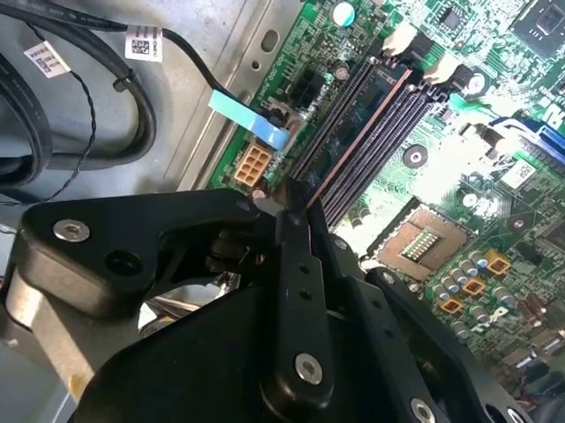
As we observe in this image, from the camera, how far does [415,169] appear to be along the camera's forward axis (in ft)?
0.561

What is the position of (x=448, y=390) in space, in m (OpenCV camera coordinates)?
(0.041, 0.044, 0.085)

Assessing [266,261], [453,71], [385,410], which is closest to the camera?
[385,410]

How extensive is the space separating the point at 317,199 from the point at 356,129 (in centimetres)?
3.6

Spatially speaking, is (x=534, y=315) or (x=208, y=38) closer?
(x=208, y=38)

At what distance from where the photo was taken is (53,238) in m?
0.066

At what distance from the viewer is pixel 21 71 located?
0.519 feet

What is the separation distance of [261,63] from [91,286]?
0.404ft

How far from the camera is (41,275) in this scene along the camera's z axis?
0.065m

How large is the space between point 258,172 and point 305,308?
94mm

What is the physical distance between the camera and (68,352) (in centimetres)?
6.1

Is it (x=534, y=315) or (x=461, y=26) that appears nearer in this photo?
(x=461, y=26)

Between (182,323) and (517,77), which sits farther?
(517,77)

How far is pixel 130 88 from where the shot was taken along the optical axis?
0.504 ft

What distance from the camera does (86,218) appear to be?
0.246ft

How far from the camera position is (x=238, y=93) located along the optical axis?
6.35 inches

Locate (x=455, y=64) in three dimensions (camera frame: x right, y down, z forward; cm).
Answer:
(6.6, -5.5, 13.1)

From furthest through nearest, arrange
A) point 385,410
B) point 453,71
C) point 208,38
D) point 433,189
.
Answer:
point 433,189
point 208,38
point 453,71
point 385,410

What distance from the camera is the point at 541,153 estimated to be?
16.8 cm

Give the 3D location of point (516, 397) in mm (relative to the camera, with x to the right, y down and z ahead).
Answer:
(147, 117, 217)

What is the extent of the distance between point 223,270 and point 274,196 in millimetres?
55

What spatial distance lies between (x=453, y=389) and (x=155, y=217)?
84 mm

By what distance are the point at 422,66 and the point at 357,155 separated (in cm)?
4.5
